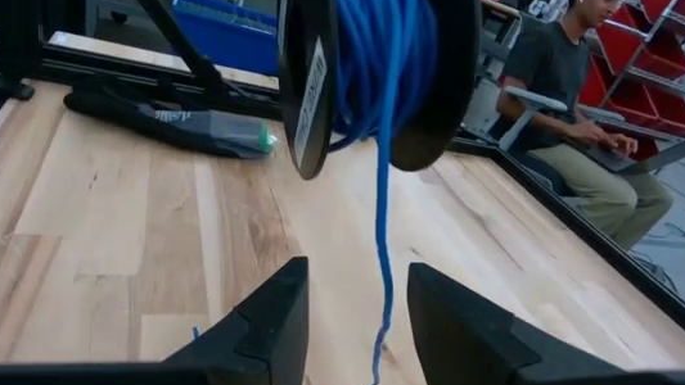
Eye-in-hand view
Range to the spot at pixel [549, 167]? 178.8 centimeters
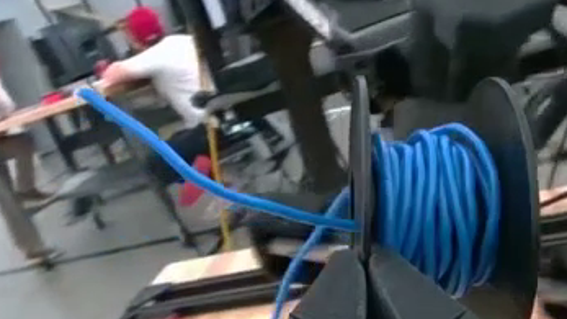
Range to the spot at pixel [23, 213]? 357.1 centimeters
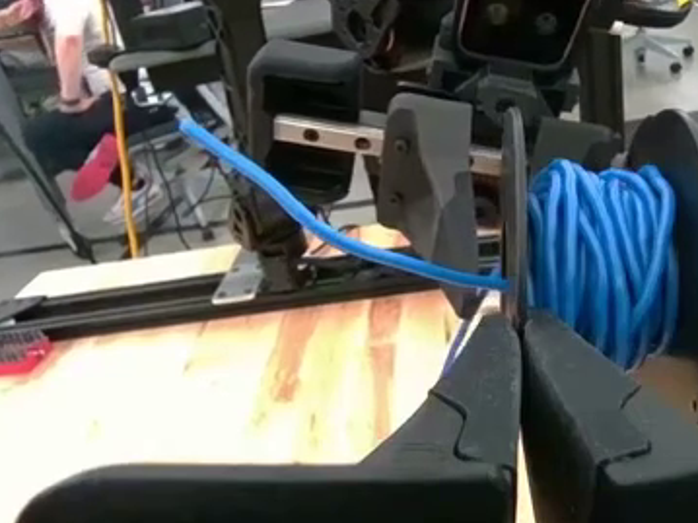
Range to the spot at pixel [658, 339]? 11.9 centimeters
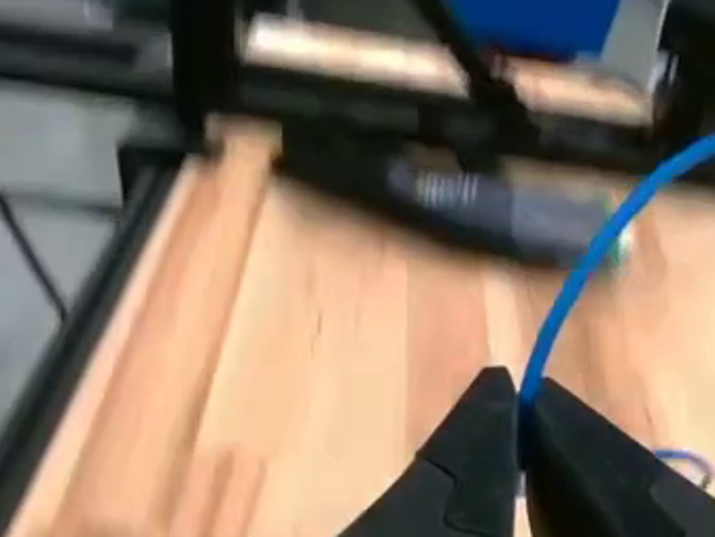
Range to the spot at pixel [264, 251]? 38.9 centimeters
